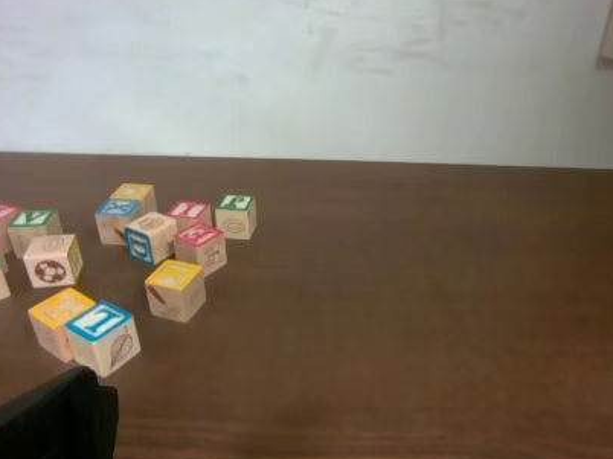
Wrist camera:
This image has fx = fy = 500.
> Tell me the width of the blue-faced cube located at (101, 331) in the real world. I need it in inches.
1.6 inches
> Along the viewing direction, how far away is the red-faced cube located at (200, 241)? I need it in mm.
395 millimetres
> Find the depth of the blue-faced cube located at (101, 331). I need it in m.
0.302 metres
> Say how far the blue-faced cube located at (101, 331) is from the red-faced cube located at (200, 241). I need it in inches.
4.4 inches
